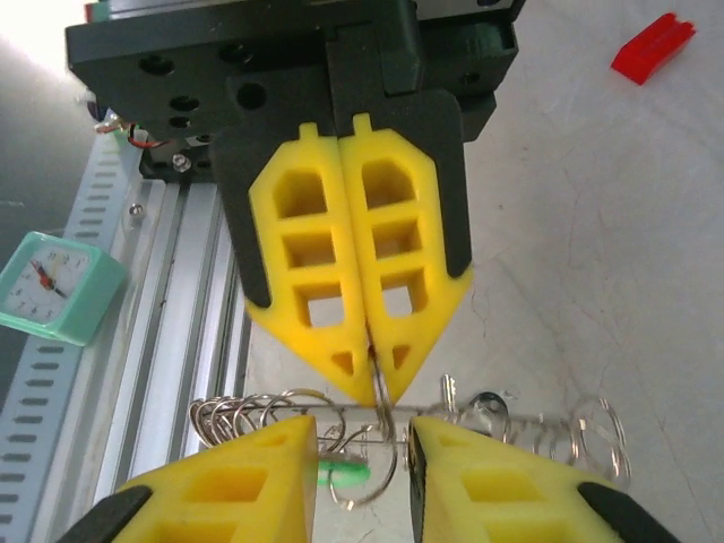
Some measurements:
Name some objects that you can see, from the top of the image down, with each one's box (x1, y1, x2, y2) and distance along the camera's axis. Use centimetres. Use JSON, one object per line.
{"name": "red plastic clip", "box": [612, 12, 696, 85], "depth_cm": 36.6}
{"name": "teal alarm clock", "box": [0, 232, 126, 346], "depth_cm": 27.9}

